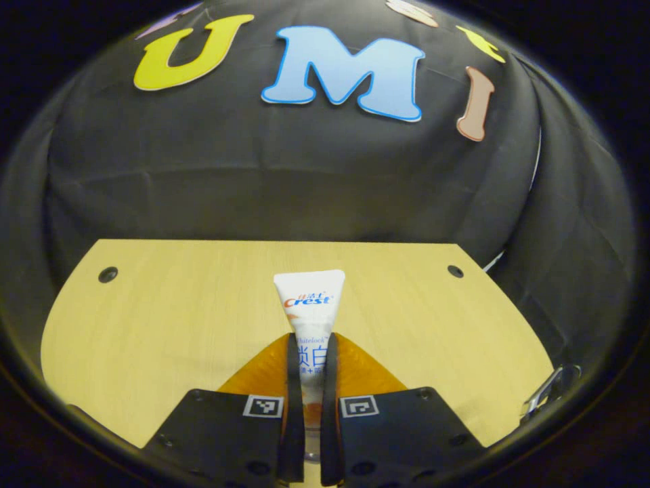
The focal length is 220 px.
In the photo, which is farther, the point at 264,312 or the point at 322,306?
the point at 264,312

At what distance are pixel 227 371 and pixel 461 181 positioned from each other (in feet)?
2.76

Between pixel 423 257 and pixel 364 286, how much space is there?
27.6 centimetres

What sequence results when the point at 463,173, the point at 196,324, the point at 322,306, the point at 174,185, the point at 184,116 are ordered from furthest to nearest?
the point at 463,173, the point at 174,185, the point at 184,116, the point at 196,324, the point at 322,306

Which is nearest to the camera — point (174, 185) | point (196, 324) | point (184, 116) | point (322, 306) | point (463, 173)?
point (322, 306)

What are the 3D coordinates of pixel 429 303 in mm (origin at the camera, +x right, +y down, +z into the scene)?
(246, 156, 447)

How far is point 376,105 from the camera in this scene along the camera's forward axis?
0.43 m

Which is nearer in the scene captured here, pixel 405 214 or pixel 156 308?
pixel 156 308

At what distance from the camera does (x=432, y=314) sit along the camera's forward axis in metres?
0.42

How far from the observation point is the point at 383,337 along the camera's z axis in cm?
35.4

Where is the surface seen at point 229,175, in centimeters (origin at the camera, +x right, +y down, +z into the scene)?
(-23.7, -19.8, 48.0)

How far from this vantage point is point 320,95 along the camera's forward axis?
1.319 feet

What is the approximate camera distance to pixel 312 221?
605mm

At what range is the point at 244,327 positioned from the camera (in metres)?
0.33

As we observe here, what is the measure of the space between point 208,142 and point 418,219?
0.67 meters

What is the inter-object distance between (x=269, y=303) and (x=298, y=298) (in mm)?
283

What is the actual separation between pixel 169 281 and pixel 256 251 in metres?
0.24

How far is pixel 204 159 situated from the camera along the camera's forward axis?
0.44 meters

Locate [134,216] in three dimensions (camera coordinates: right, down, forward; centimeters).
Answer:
(-57.5, -10.0, 46.3)

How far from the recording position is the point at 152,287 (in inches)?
13.90

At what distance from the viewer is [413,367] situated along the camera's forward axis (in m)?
0.30

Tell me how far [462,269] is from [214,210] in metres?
0.77

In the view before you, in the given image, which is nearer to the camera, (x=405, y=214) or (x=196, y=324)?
(x=196, y=324)
